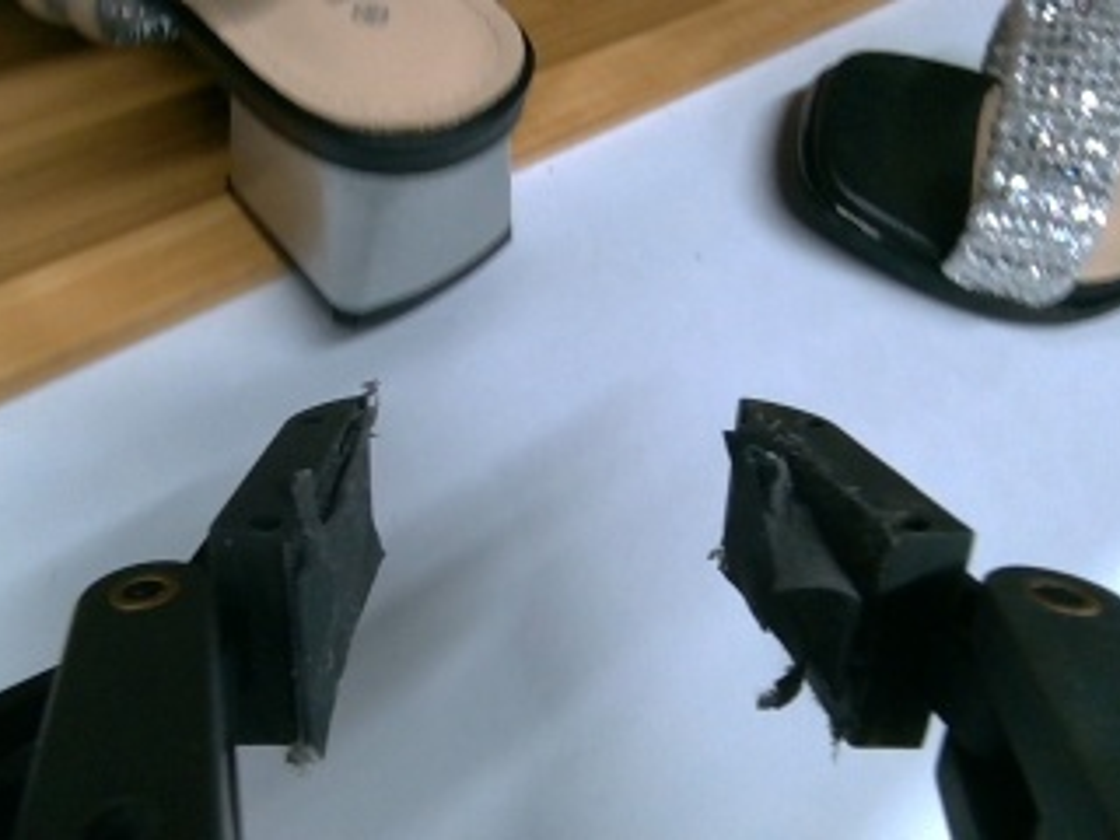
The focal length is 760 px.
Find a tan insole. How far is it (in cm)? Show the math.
Position in the image: (393, 64)
Edges: (246, 66), (519, 66)
Size in the image = 519 - 246 = 273 px
True size ~ 4.7 cm
Depth = focal length * true size / size in the image = 760 * 4.7 / 273 = 13.1 cm
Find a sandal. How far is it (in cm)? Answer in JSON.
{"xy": [992, 180], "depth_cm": 19.1}
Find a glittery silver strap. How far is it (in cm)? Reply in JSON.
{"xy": [1065, 61], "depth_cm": 19.5}
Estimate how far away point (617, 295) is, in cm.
19.5
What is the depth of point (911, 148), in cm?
21.3
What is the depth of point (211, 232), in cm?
17.2
